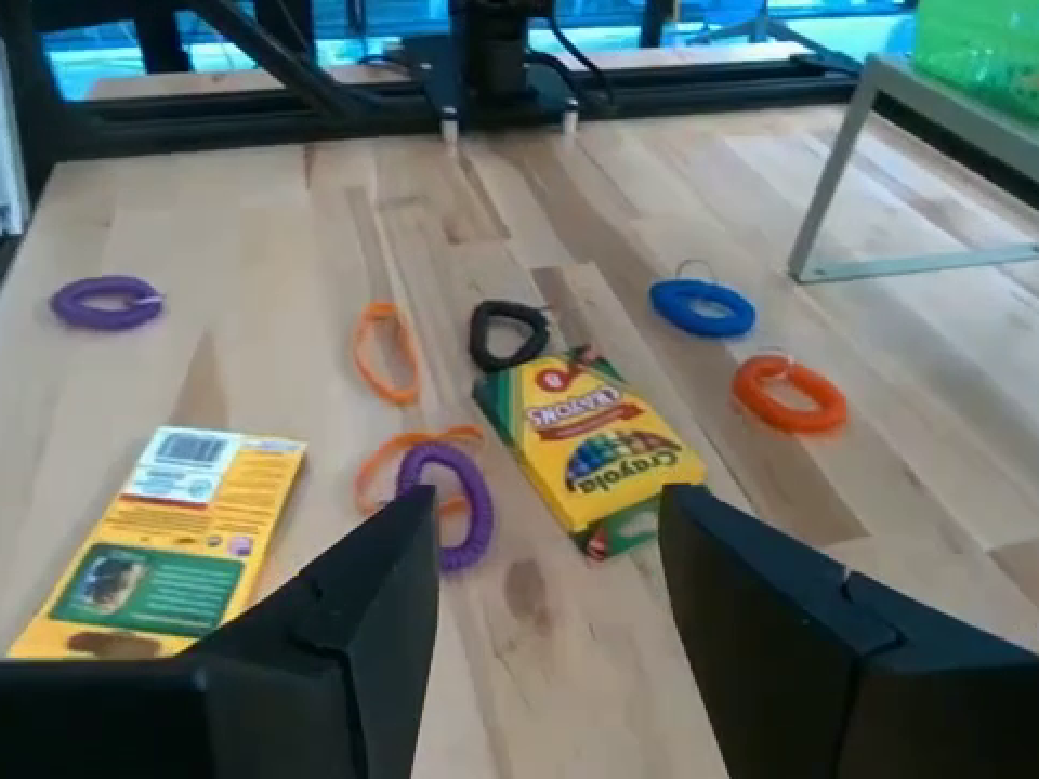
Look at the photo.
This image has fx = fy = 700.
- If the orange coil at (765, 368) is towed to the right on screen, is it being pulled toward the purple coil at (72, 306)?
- no
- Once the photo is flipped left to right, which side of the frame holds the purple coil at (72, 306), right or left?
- right
